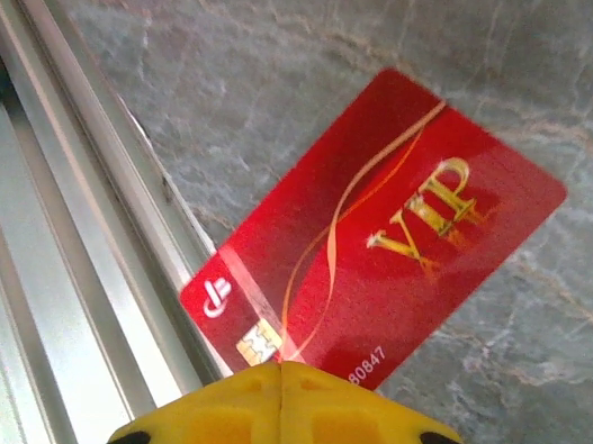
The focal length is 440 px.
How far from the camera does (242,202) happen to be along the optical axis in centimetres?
12.3

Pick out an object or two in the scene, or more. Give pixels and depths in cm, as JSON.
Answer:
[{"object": "aluminium rail", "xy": [66, 245], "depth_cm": 14.6}, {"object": "red credit card", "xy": [380, 235], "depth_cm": 10.7}]

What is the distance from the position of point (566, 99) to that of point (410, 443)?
8.2 centimetres

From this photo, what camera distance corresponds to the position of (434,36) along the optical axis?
0.112 m

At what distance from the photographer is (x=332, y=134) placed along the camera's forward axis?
0.382 ft

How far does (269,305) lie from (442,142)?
0.059 meters

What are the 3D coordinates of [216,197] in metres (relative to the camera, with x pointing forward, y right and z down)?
(0.126, -0.023, -0.007)

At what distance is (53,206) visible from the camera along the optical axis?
152 millimetres

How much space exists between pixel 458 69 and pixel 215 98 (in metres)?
0.069

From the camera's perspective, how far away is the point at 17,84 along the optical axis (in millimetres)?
172

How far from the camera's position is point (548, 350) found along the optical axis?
0.090 metres

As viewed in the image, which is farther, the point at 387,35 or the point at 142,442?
the point at 387,35

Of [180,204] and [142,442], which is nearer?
[142,442]

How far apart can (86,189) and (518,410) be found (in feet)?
0.456

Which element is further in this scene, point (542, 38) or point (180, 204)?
point (180, 204)

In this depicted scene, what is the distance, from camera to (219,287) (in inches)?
4.67

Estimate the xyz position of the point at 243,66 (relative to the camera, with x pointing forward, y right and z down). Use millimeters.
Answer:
(132, -16, -47)

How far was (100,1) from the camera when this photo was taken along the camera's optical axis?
6.38 inches
